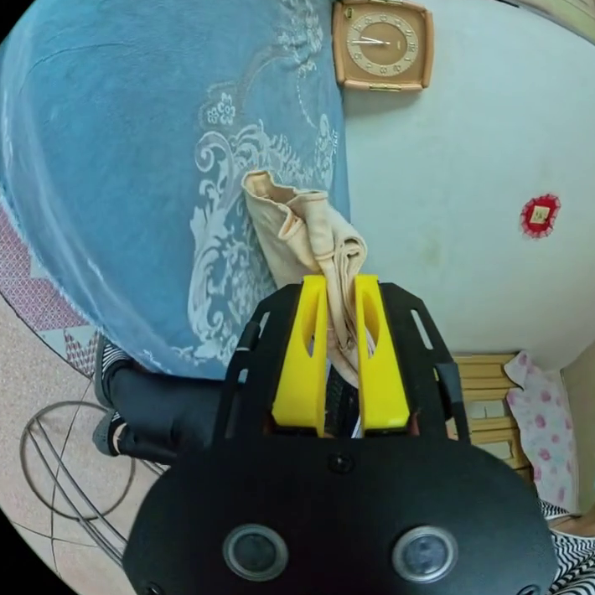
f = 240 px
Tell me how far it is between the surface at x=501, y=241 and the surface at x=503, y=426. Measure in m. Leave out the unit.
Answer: 2.13
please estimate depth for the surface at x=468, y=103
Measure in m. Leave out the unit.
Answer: 0.80
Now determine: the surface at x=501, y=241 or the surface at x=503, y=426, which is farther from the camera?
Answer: surface at x=503, y=426
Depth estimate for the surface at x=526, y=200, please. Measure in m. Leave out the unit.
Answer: 1.03
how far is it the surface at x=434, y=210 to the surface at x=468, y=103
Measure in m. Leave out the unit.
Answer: 0.76
